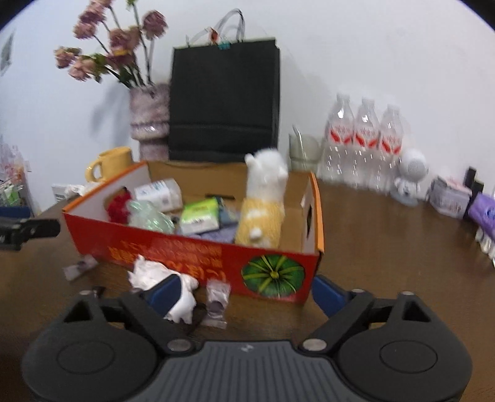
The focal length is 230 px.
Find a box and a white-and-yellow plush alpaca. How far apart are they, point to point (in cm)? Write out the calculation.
Box: pixel (117, 243), depth ≈ 23.9 cm
White-and-yellow plush alpaca: pixel (262, 211), depth ≈ 28.1 cm
Offset in the image plane ≈ 17.4 cm
Depth offset = 28.1 - 23.9 = 4.2 cm
Straight-line distance = sqrt(offset in the image plane^2 + depth offset^2) = sqrt(17.4^2 + 4.2^2) = 17.9 cm
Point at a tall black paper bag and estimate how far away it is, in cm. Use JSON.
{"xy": [224, 94], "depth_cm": 44.4}
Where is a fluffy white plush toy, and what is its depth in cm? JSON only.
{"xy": [148, 274], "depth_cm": 21.8}
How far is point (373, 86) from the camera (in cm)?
42.9
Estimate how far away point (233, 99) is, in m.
0.444
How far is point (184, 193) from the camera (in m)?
0.455
